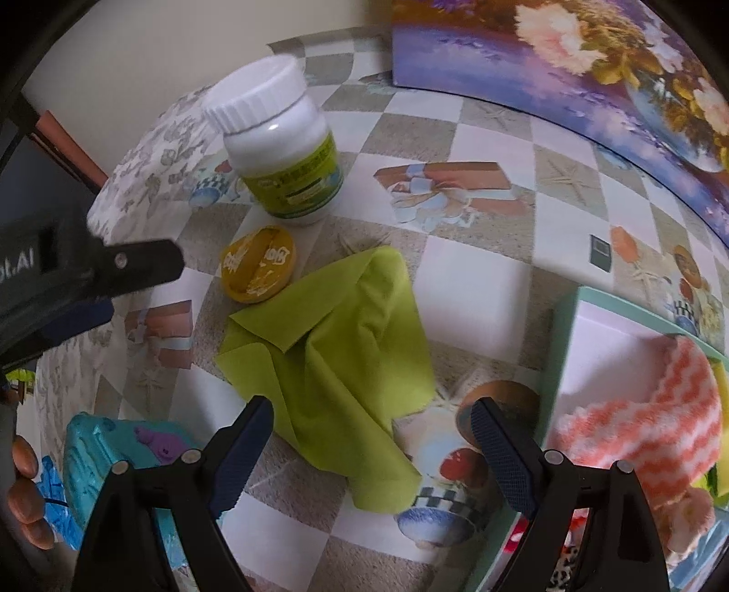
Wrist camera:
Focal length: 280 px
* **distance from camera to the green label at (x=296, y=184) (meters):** 0.13
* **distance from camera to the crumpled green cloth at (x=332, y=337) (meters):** 0.14
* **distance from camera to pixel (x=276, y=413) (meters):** 0.13
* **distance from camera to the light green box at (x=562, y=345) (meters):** 0.11
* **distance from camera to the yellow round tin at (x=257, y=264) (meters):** 0.15
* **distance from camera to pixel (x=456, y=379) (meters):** 0.14
